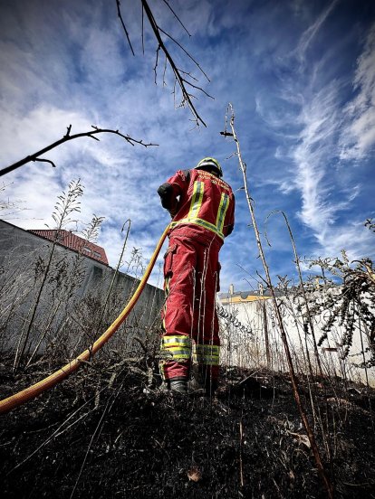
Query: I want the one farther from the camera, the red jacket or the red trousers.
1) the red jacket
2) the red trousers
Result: 1
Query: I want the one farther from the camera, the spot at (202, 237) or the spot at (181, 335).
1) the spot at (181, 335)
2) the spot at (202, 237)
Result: 2
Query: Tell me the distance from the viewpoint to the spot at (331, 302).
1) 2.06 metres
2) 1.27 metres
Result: 1
